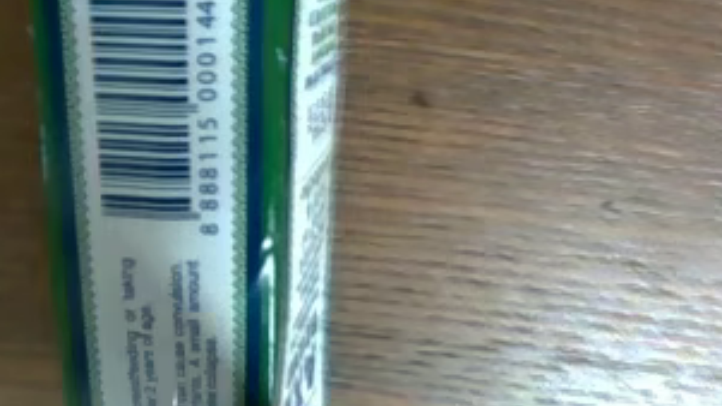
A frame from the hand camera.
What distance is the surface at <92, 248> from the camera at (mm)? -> 80 mm
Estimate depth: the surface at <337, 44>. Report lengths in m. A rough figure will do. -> 0.11 m
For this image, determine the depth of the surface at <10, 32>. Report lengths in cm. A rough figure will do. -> 10 cm
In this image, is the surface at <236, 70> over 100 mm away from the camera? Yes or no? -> no
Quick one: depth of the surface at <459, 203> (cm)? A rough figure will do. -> 12 cm
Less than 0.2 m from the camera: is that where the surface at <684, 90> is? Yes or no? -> yes
